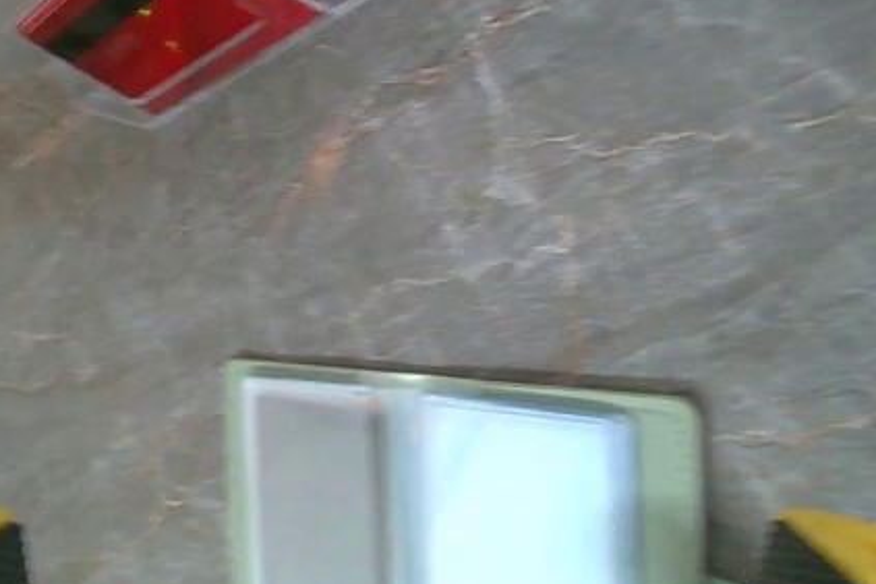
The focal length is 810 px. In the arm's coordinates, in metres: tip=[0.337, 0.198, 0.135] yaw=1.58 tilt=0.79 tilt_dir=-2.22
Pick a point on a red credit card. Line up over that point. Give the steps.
Red credit card: pixel (166, 9)
Spot straight below the gripper: (713, 392)
Error right in the image ~ -0.153 m
Error up in the image ~ 0.107 m
Image right, in the arm's axes = (cos(yaw), sin(yaw)) = (cos(1.58), sin(1.58)) = (-0.009, 1.000)
Image up, in the arm's axes = (-sin(yaw), cos(yaw)) = (-1.000, -0.009)
Move = error right * image right + error up * image up = -0.153 * (-0.009, 1.000) + 0.107 * (-1.000, -0.009) = (-0.106, -0.154) m
Target = tip + move = (0.337, 0.198) + (-0.106, -0.154) = (0.231, 0.044) m
Distance to move = sqrt((-0.106)**2 + (-0.154)**2) = 0.187 m
Lined up before moving (within 0.02 m)? 0.187 >= 0.02, so no
